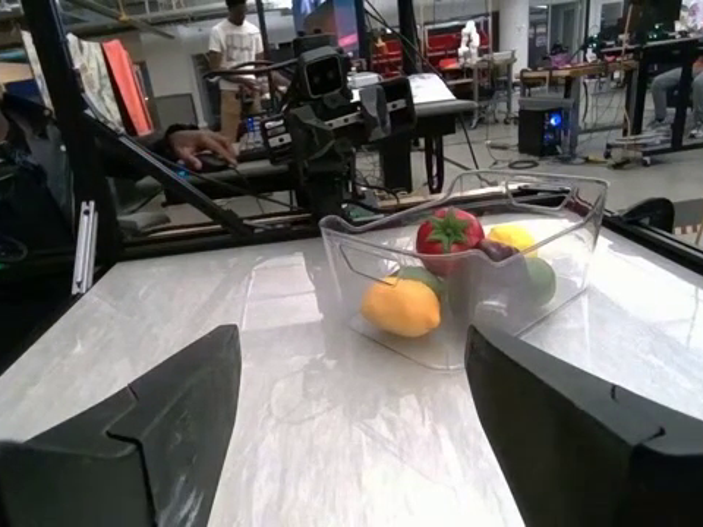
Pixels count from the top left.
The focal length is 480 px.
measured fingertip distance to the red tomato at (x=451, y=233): 330 millimeters
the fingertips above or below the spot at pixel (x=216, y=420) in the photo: above
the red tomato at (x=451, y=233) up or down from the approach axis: down
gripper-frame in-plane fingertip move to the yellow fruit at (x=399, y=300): 67 millimeters to the right, then 114 millimeters down
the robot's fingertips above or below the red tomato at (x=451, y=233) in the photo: below
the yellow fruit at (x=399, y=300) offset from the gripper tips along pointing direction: 276 millimeters
